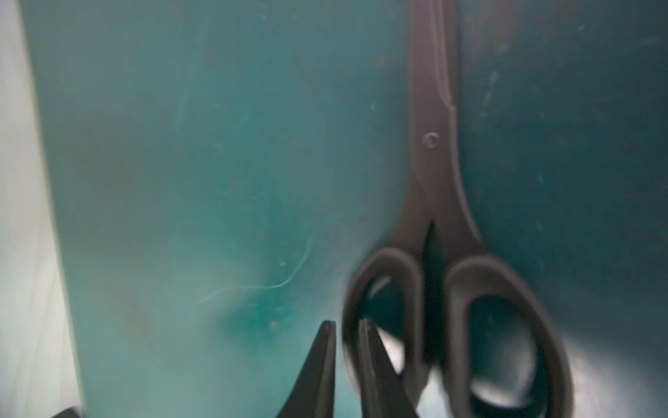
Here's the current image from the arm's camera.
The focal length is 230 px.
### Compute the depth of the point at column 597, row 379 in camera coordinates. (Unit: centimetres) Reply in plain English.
Measured from the camera, the point at column 597, row 379 is 7.1 centimetres away.

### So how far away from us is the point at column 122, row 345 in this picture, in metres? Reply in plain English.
The point at column 122, row 345 appears at a camera distance of 0.212 metres.

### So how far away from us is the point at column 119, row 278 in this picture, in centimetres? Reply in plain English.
From the viewpoint of this photo, the point at column 119, row 278 is 20.2 centimetres away.

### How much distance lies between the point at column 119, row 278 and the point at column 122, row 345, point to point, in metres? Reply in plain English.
The distance from the point at column 119, row 278 to the point at column 122, row 345 is 0.061 metres.

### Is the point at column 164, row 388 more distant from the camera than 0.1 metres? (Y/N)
Y

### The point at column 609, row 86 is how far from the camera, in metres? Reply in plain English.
Seen from the camera, the point at column 609, row 86 lies at a depth of 0.064 metres.

